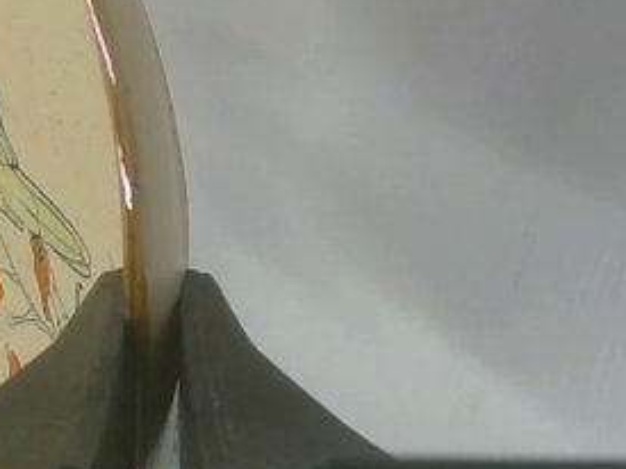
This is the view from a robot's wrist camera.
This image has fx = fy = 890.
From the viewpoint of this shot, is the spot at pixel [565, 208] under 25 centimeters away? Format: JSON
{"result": false}
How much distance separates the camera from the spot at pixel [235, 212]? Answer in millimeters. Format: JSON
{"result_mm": 496}
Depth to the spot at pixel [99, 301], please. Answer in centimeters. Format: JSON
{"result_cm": 11.7}
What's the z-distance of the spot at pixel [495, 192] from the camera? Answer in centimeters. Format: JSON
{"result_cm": 34.6}
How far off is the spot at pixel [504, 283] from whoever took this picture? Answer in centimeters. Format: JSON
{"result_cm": 34.5}
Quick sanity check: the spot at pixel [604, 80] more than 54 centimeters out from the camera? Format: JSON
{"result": false}
